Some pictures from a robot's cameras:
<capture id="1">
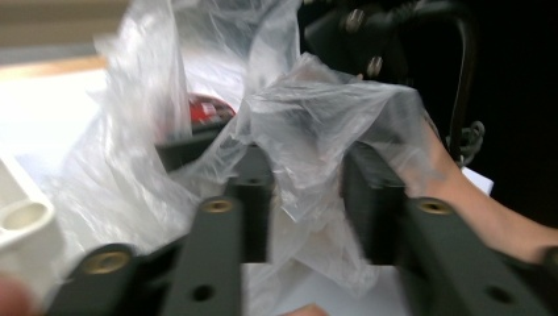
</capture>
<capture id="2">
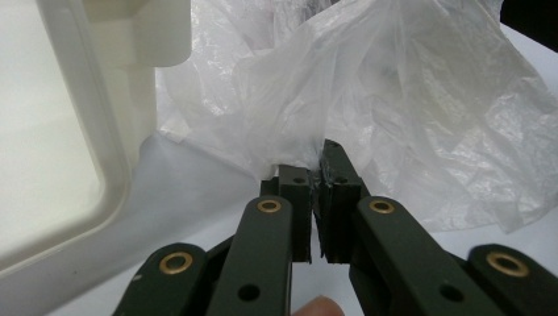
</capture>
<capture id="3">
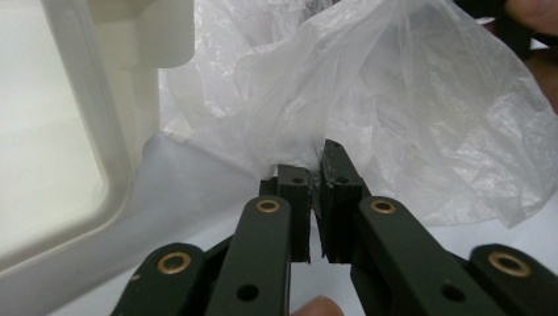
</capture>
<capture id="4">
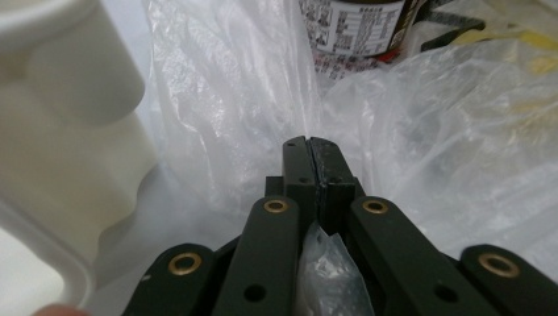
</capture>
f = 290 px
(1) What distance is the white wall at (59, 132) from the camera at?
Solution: About 6.1 cm.
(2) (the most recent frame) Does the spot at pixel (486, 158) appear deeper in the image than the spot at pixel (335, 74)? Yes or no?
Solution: No.
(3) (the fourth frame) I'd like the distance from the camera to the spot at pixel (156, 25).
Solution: About 15.1 cm.
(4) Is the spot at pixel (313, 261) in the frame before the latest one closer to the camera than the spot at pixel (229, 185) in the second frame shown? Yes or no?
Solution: Yes.
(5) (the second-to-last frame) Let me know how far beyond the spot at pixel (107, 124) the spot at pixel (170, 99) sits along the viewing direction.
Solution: About 6.9 cm.
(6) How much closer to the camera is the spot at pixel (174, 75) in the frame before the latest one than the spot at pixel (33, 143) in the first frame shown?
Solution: 12.8 cm.
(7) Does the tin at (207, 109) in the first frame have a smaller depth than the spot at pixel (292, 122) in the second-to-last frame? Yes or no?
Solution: No.
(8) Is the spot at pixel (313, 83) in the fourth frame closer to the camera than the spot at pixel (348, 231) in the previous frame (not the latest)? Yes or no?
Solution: No.
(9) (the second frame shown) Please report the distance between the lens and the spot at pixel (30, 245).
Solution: About 9.7 cm.
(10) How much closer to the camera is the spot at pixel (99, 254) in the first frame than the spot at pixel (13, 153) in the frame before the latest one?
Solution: 5.3 cm.
